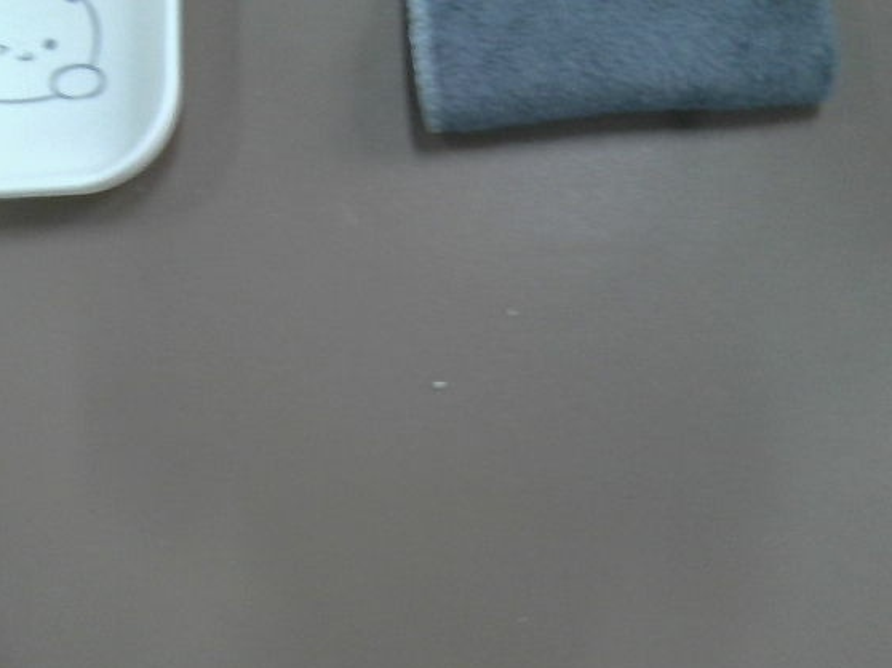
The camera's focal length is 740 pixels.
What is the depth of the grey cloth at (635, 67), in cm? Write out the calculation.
Physical size ≈ 12.3 cm
Endpoints: (411, 67), (835, 67)
Size in the image = 835 - 411 = 424 px
Depth = focal length × physical size / size in the image = 740 × 12.3 / 424 = 21.5 cm
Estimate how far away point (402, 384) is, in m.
0.230
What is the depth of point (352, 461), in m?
0.229
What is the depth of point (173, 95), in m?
0.236
